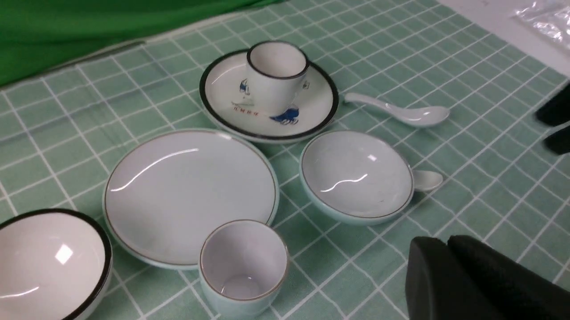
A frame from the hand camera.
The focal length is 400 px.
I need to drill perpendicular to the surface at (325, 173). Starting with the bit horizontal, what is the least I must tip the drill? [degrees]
77 deg
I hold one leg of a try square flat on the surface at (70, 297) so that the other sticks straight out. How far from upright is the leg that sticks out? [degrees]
21 deg
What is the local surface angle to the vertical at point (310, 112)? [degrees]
71 deg
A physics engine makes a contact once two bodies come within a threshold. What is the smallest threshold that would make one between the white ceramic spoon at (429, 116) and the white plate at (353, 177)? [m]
0.096 metres
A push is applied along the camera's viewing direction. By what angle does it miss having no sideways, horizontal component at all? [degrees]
41 deg
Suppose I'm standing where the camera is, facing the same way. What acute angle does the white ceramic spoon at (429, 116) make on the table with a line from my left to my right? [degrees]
11 deg
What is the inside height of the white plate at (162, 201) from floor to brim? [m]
0.014 metres
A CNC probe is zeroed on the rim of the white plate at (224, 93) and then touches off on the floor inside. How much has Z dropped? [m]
0.017 metres
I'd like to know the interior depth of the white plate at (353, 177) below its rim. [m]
0.038 metres
